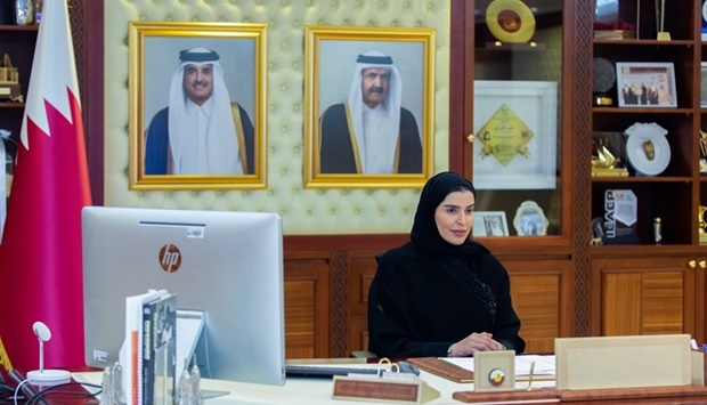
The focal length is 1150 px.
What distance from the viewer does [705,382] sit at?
2721 millimetres

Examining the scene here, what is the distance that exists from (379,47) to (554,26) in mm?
808

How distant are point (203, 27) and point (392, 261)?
1383 millimetres

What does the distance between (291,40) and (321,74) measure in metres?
0.19

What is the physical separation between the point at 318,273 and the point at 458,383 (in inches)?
80.3

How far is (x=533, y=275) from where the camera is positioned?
506 cm

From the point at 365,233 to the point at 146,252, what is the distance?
7.87 feet

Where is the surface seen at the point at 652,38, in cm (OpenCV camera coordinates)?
(138, -76, 531)

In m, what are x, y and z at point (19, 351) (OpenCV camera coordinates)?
(-1.19, 0.53, 4.11)

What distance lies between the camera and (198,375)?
7.75ft

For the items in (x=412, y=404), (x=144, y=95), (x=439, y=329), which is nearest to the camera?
(x=412, y=404)

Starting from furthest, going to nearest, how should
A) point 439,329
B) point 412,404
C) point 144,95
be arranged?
point 144,95 > point 439,329 > point 412,404

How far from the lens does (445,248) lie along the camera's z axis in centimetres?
393

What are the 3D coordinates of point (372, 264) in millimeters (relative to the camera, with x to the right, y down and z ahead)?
(79, 260, 4863)

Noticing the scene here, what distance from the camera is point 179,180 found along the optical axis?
15.3 ft

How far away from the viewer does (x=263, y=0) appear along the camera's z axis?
4.71 m

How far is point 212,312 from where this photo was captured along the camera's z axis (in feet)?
8.27

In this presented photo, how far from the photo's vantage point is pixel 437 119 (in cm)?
493

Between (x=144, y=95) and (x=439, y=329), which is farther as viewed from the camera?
(x=144, y=95)

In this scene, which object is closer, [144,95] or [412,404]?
[412,404]

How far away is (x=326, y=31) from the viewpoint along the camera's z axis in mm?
4770

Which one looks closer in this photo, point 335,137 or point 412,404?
point 412,404

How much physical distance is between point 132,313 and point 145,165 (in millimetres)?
2483
